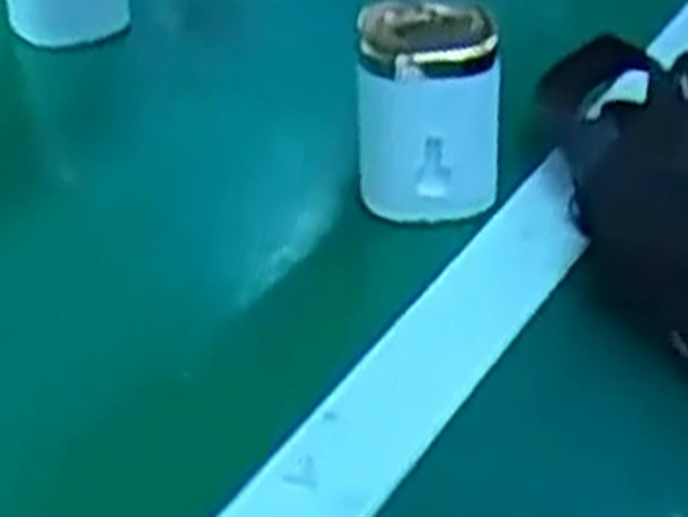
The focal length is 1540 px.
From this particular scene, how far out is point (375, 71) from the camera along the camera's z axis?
1.911 ft

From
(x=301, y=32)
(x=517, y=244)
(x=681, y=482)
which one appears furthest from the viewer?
(x=301, y=32)

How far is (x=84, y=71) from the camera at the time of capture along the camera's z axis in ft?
2.56

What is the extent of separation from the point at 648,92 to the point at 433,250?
0.11 m

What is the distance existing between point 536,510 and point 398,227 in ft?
0.61

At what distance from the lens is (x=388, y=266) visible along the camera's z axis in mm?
653

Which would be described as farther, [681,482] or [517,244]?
[517,244]

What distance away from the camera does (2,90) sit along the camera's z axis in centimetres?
81.3

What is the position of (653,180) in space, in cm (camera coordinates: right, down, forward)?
(11.1, -2.8, 55.0)

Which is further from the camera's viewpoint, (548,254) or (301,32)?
(301,32)

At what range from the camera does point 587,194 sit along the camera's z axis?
22.99 inches

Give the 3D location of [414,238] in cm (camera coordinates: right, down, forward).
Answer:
(2.8, -0.8, 62.4)

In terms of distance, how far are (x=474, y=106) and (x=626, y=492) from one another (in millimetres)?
185

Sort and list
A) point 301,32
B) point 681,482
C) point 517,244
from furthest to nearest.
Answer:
point 301,32
point 517,244
point 681,482

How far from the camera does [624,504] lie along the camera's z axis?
0.46 m

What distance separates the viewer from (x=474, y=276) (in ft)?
1.90

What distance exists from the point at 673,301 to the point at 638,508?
8.5cm

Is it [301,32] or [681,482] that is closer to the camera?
[681,482]

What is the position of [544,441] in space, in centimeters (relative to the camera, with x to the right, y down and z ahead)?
(6.2, 5.7, 47.5)

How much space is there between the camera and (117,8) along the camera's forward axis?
0.77m

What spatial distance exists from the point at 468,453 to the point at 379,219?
0.17 m

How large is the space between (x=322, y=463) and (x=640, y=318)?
122 mm

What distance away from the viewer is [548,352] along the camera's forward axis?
513 mm
